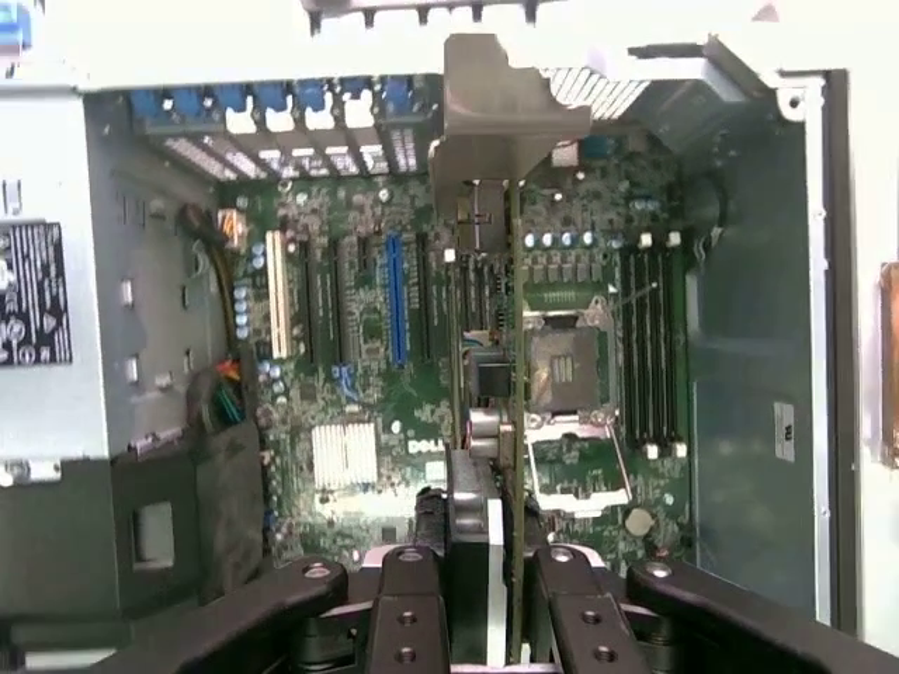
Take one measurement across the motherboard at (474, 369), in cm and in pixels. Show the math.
Physical size ≈ 30.6 cm
Opposite edges: (258, 395), (683, 345)
Apparent size = sqrt((683 - 258)^2 + (395 - 345)^2) = 428 px
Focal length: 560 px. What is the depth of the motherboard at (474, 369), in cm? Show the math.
Depth = focal length * physical size / apparent size = 560 * 30.6 / 428 = 40.0 cm
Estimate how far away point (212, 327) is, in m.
0.369
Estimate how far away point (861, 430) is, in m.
0.250
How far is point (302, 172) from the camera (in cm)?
37.4
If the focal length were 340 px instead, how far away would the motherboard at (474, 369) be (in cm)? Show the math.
Depth = focal length * physical size / apparent size = 340 * 30.6 / 428 = 24.3 cm
